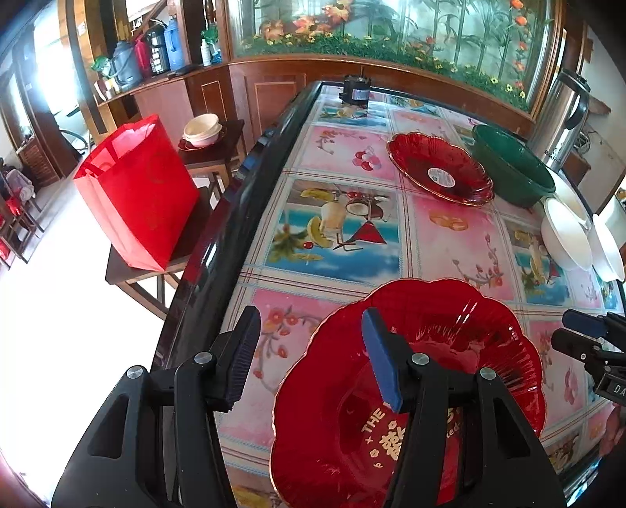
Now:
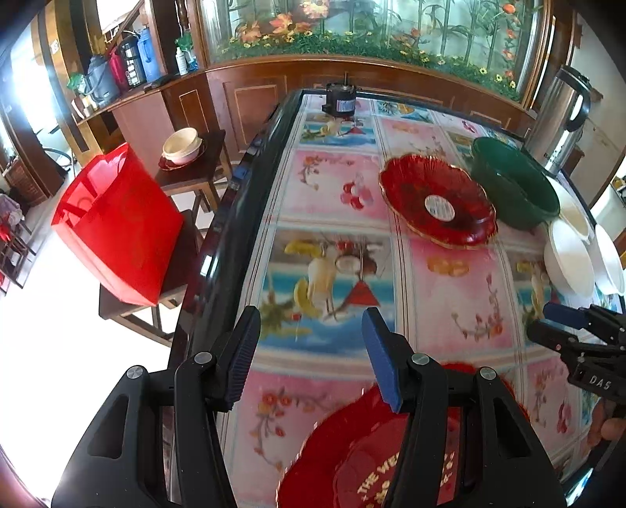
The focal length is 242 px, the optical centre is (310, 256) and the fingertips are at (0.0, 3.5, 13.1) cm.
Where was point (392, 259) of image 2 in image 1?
[397, 209]
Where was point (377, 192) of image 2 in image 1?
[385, 160]
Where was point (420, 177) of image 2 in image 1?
[424, 151]
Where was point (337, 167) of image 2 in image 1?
[350, 140]
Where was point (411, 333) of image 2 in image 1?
[414, 269]
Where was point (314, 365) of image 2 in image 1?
[322, 287]
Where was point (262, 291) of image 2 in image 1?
[278, 224]
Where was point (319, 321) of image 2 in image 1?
[329, 250]
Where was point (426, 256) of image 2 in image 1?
[428, 211]
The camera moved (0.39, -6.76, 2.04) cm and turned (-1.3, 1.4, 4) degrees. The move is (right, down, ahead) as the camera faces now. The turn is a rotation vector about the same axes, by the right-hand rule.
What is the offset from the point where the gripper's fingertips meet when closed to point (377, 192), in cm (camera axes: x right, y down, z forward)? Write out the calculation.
Match in image 1: (385, 160)
Lens distortion: too large to triangulate
Depth by eye ≈ 28.6 cm
Right of the camera ≈ 8.3 cm
Down from the camera ≈ -7.9 cm
Offset = (right, down, depth) − fingertips = (8.3, -7.9, 28.6) − (0.0, 3.5, 13.1) = (8.3, -11.4, 15.5) cm
Between the fingers? no
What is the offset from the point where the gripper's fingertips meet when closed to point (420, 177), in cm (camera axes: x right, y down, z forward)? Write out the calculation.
Match in image 1: (424, 151)
Lens distortion: too large to triangulate
Depth by eye ≈ 29.3 cm
Right of the camera ≈ 14.9 cm
Down from the camera ≈ -10.7 cm
Offset = (right, down, depth) − fingertips = (14.9, -10.7, 29.3) − (0.0, 3.5, 13.1) = (14.9, -14.2, 16.2) cm
Between the fingers? no
